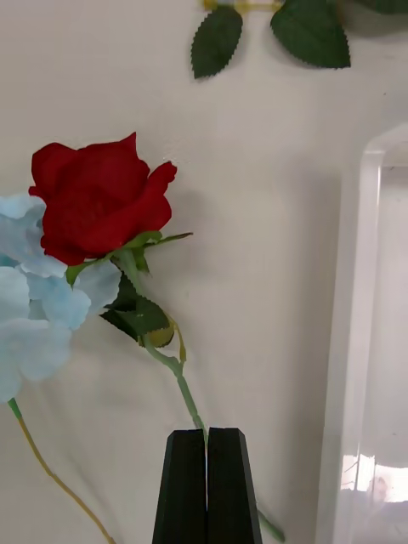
<question>Depth of point (x=354, y=529) from the viewer?
1. 23.9 centimeters
2. 11.6 centimeters</question>
<answer>1</answer>
<question>Compute the depth of point (x=267, y=379) in camera coordinates.
1. 40.7 centimeters
2. 13.8 centimeters
3. 23.7 centimeters
4. 8.0 centimeters</question>
<answer>3</answer>
<question>depth of point (x=221, y=31)
1. 9.8 centimeters
2. 21.4 centimeters
3. 4.5 centimeters
4. 2.1 centimeters</question>
<answer>2</answer>
